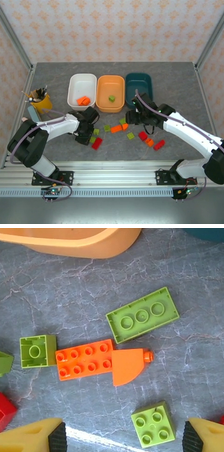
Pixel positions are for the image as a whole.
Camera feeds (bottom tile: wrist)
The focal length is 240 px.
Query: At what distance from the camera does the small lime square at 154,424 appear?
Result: The depth is 21.4 centimeters.
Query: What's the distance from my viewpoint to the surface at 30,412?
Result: Roughly 27.6 centimeters from the viewpoint.
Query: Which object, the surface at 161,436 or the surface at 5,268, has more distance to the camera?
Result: the surface at 5,268
